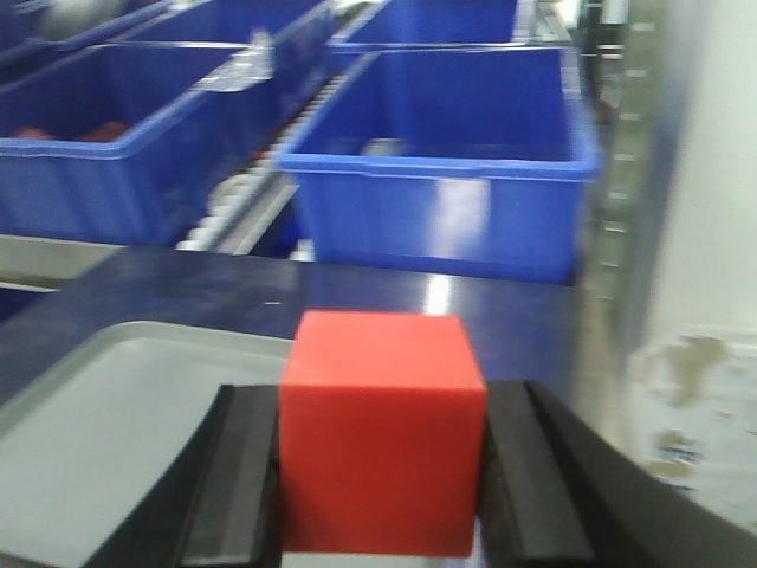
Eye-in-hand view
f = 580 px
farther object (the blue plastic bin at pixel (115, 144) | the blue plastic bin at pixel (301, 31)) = The blue plastic bin at pixel (301, 31)
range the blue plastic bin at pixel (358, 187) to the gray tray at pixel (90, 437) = 0.359 m
